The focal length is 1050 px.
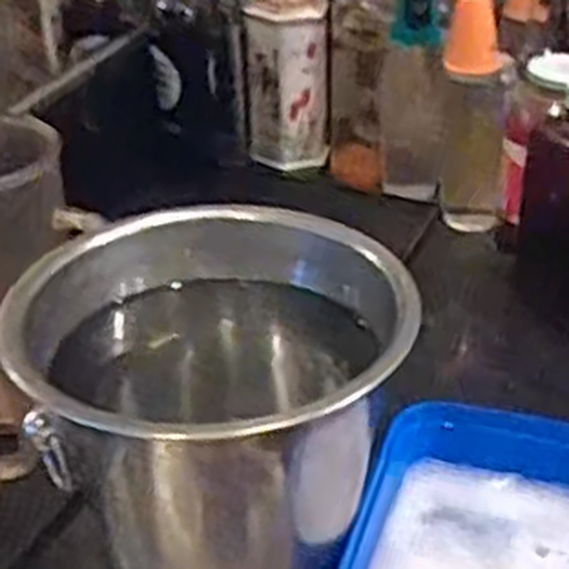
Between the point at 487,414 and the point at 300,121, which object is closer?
the point at 487,414

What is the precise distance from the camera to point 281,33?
1146 mm

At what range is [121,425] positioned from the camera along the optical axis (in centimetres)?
48.4

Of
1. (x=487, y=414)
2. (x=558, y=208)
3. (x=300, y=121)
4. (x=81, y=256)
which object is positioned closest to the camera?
(x=81, y=256)

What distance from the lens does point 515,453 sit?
2.291 ft

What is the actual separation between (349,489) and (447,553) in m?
0.075

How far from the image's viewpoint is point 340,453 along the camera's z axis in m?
0.657

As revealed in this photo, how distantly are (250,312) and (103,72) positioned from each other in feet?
1.950

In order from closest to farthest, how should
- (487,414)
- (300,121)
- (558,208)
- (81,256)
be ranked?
(81,256)
(487,414)
(558,208)
(300,121)

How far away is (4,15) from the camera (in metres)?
1.312

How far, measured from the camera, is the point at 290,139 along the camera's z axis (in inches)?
47.00

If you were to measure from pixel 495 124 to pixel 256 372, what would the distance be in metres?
0.525

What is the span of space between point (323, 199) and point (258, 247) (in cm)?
57.6

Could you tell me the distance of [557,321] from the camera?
105.4 centimetres

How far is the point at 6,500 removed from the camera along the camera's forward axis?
721 millimetres

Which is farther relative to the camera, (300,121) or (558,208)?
(300,121)

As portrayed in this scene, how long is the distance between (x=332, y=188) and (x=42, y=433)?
0.707 metres

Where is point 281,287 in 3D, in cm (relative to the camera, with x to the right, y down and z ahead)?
(-0.1, 0.2, 65.6)

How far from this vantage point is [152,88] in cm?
116.6

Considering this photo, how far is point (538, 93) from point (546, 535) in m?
0.455

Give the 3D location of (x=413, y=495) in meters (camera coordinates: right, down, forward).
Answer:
(0.086, 0.142, 0.691)

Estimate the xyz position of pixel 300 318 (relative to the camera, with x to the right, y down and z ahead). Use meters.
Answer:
(0.010, 0.021, 0.653)
